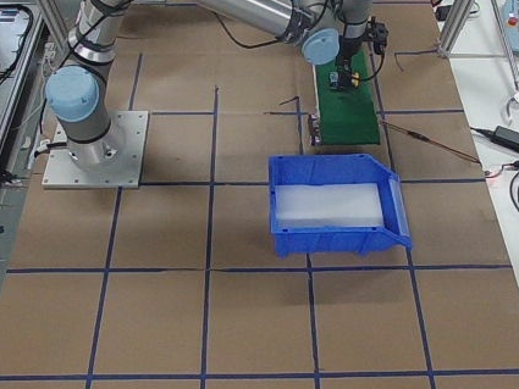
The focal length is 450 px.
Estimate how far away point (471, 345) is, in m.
0.971
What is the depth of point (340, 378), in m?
0.940
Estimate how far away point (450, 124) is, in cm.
126.7
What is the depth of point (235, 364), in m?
0.956
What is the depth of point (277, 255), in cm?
107.8
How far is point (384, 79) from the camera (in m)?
1.358
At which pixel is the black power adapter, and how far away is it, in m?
(507, 135), 1.327 m
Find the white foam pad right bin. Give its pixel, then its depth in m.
(298, 205), 1.114 m
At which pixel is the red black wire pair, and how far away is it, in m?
(420, 138), 1.245 m
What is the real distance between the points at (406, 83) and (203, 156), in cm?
65.0
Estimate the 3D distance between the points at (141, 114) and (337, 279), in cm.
71.2
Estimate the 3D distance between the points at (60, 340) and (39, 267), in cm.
18.9
